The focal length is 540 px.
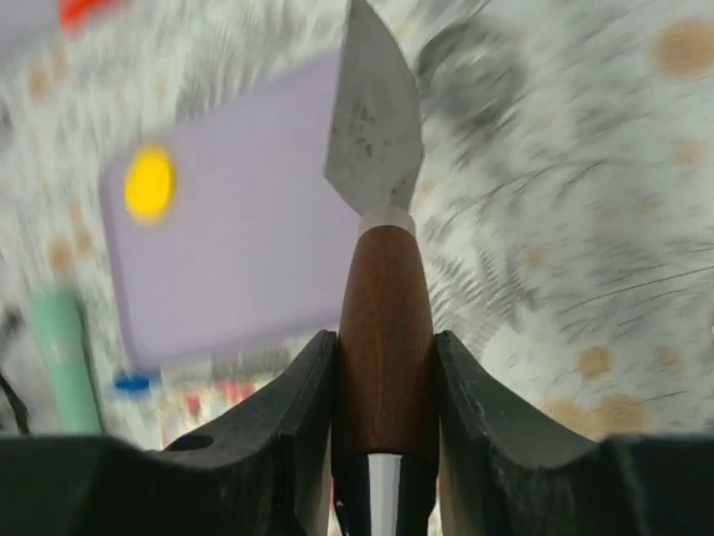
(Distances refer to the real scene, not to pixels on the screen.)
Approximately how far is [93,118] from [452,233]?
1.390ft

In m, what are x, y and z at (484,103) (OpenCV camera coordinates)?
(0.094, -0.121, 0.389)

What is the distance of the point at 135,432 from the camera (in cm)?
54.2

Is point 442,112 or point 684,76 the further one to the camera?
point 442,112

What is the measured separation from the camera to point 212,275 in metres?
0.500

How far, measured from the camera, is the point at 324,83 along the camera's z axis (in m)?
0.452

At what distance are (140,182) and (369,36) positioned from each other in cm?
41.0

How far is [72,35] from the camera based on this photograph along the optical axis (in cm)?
61.3

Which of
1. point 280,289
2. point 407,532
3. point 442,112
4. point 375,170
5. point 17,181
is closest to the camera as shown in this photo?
point 407,532

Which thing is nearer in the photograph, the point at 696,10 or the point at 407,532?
the point at 407,532

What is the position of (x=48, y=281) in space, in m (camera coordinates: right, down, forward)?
(-0.343, 0.015, 0.614)

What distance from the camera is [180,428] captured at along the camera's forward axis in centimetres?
51.2

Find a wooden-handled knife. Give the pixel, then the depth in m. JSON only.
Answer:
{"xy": [374, 121], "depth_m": 0.193}

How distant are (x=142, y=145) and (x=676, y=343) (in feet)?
1.652

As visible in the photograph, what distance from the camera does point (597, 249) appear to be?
0.349 metres

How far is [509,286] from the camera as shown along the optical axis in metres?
0.375

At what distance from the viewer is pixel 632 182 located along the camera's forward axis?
34.0 centimetres

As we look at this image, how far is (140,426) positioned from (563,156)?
1.516ft
